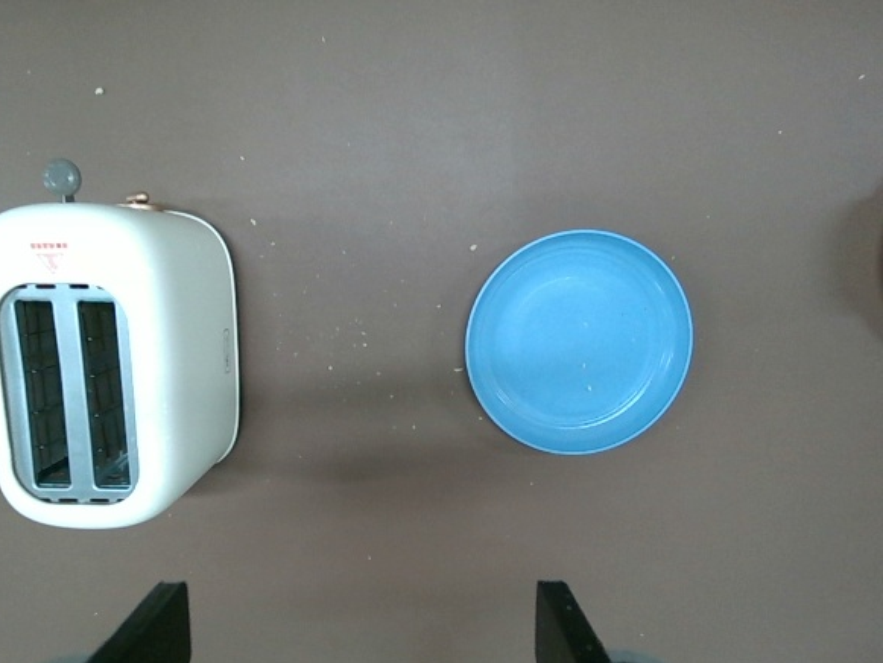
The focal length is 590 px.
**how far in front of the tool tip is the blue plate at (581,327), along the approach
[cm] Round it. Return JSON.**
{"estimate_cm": 37}

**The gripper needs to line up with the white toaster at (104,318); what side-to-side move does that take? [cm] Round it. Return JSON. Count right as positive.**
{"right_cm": -20}

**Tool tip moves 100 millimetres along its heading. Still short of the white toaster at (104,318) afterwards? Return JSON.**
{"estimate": true}

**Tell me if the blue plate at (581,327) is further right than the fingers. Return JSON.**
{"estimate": true}

